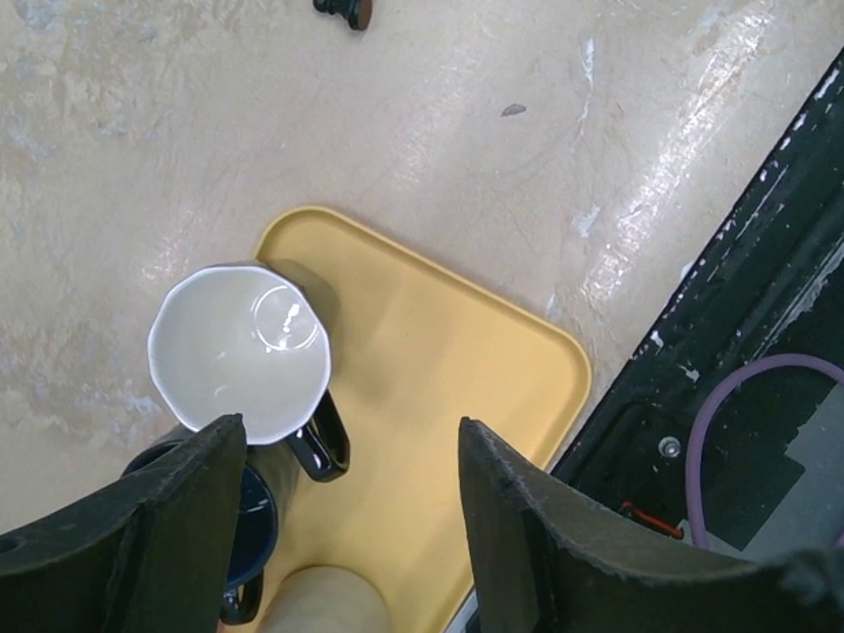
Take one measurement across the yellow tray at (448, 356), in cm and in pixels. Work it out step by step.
Actual size ≈ 23.1 cm
Edges: (288, 573), (448, 272)
Size in the image = √((448 − 288)² + (573 − 272)²) = 341 px
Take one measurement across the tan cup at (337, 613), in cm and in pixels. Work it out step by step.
Actual size ≈ 8.0 cm
Edges: (266, 613), (387, 613)
Size in the image = 387 − 266 = 121 px
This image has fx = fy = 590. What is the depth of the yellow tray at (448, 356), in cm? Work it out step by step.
Depth = focal length × actual size / size in the image = 590 × 23.1 / 341 = 40.0 cm
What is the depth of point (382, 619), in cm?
38.1
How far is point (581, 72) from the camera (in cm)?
33.8
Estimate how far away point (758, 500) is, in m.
0.366
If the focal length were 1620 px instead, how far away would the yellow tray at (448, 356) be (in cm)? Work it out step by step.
Depth = focal length × actual size / size in the image = 1620 × 23.1 / 341 = 109.7 cm
